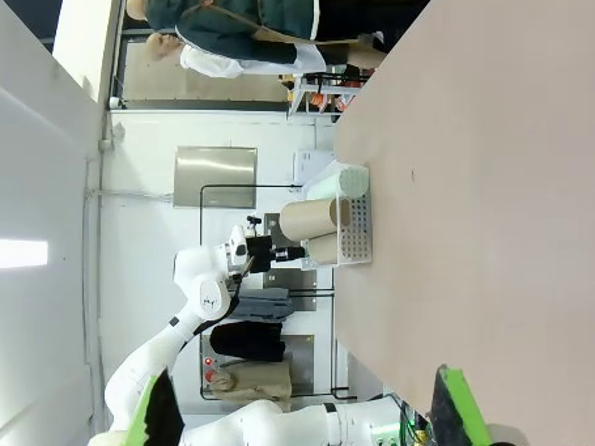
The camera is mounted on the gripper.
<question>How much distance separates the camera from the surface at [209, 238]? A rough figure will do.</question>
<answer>Around 14 ft.</answer>
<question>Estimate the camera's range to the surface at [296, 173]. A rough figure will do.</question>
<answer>14 ft, roughly.</answer>
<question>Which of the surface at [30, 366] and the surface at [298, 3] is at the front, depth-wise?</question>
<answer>the surface at [298, 3]</answer>
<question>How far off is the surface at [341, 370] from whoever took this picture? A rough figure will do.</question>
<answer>Around 14 ft.</answer>
